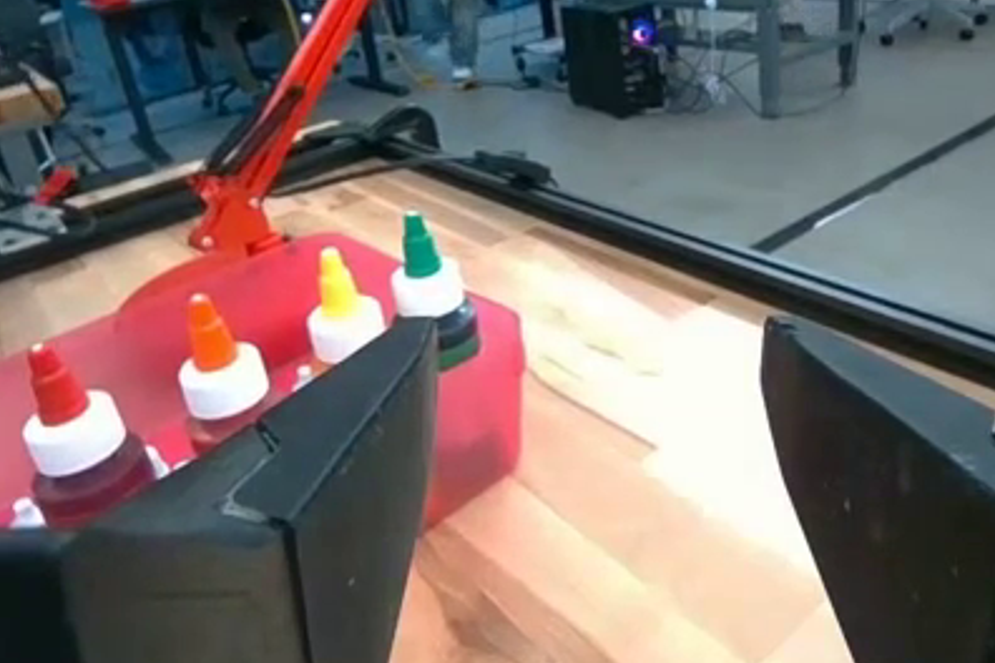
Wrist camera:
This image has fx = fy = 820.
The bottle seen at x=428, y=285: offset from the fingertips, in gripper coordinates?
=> Left 2.1 inches / down 3.0 inches / forward 7.6 inches
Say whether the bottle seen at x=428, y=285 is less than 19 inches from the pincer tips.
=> Yes
